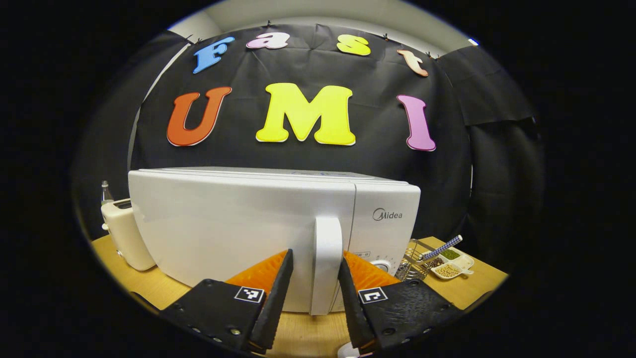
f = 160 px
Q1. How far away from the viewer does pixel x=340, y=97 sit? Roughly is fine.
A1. It's roughly 52 cm from the lens.

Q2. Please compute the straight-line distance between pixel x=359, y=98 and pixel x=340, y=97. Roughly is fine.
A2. Looks like 8 cm.

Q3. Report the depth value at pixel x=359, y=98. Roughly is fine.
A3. It's 53 cm away.

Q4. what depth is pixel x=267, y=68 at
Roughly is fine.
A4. It's roughly 49 cm from the lens.

